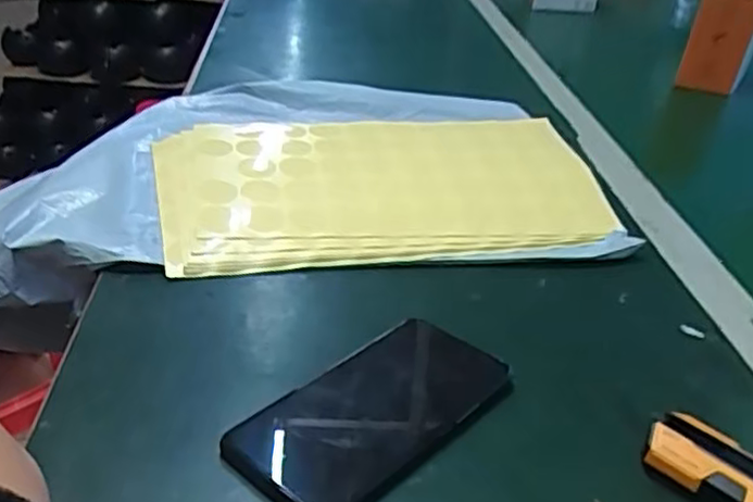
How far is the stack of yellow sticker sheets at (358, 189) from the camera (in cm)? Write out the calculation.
Endpoints: (157, 203), (594, 174)
Real size ≈ 34.0 cm
Apparent size = √((594 - 157)² + (203 - 174)²) = 438 px
Focal length ≈ 710 px
Depth = focal length · real size / apparent size = 710 · 34.0 / 438 = 55.1 cm
